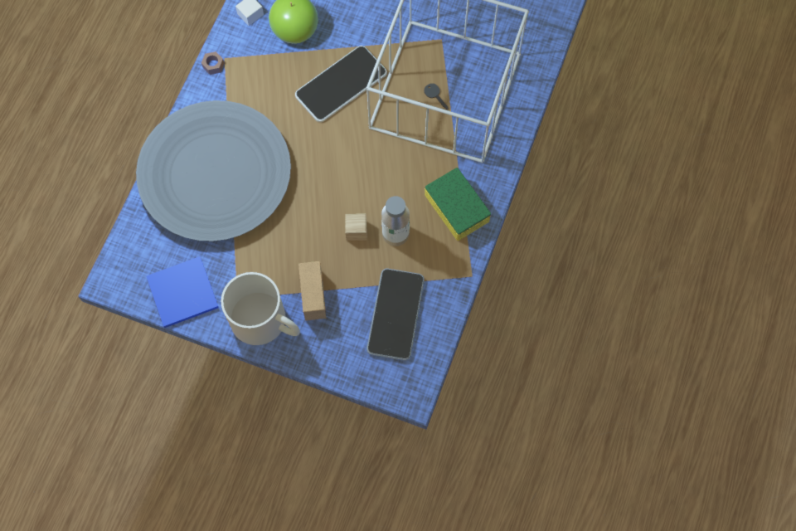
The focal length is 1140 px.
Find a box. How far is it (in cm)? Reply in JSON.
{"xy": [312, 290], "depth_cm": 175.1}
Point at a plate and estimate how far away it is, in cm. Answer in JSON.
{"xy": [213, 170], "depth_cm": 186.6}
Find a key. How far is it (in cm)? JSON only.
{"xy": [434, 93], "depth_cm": 191.6}
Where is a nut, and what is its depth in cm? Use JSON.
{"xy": [210, 58], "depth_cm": 193.3}
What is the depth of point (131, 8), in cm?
272.6
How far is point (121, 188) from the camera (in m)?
2.565
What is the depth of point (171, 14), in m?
2.720
